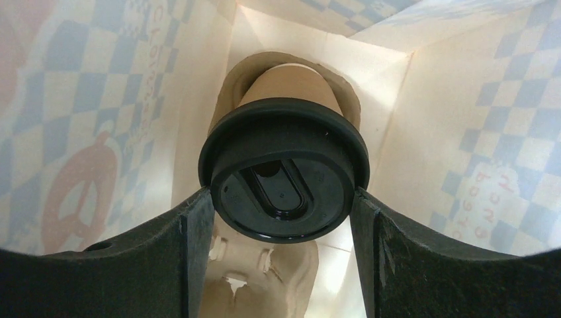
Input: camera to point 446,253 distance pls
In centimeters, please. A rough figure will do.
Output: 7 cm
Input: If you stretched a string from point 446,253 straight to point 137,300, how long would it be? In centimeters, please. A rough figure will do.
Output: 7 cm
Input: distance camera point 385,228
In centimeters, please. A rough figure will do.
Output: 10 cm
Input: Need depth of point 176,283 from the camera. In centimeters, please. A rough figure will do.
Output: 9 cm
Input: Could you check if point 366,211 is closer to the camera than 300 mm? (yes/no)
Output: yes
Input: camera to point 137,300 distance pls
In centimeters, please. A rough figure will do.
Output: 7 cm
